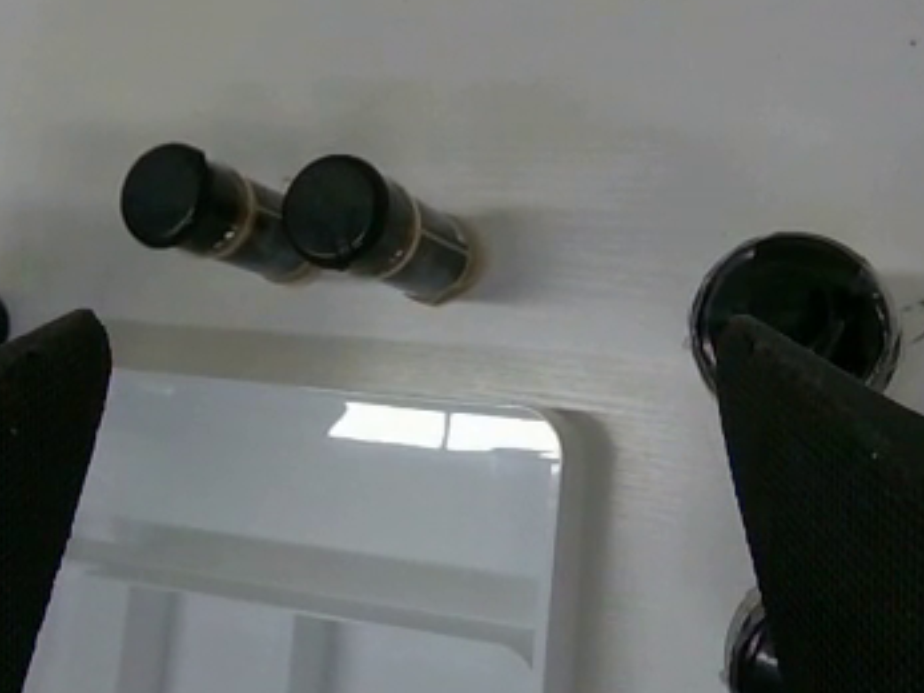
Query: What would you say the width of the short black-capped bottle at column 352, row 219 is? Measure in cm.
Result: The real-world width of the short black-capped bottle at column 352, row 219 is close to 3.6 cm.
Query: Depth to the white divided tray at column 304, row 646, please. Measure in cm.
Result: The distance between the lens and the white divided tray at column 304, row 646 is 43.9 cm.
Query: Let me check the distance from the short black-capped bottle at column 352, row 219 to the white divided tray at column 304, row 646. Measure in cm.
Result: The vector from the short black-capped bottle at column 352, row 219 to the white divided tray at column 304, row 646 has a length of 19.9 cm.
